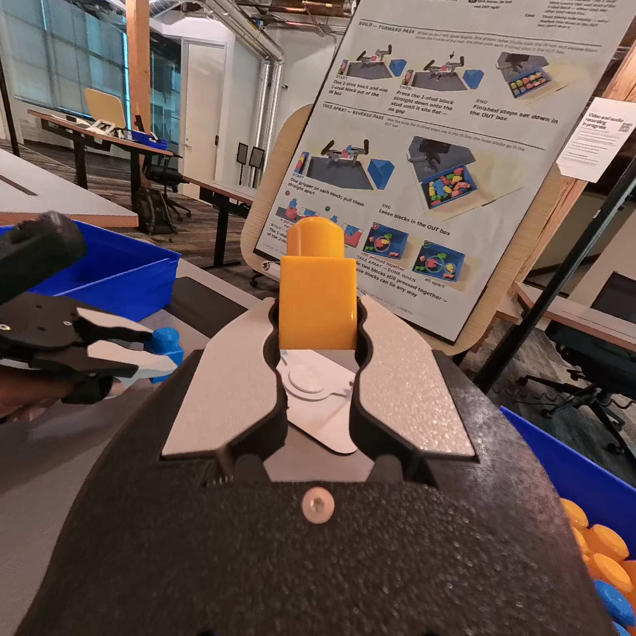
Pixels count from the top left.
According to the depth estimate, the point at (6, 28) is 404.4 cm from the camera.
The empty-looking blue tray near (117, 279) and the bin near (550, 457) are 58.4 cm apart.
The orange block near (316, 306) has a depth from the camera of 10.7 cm.
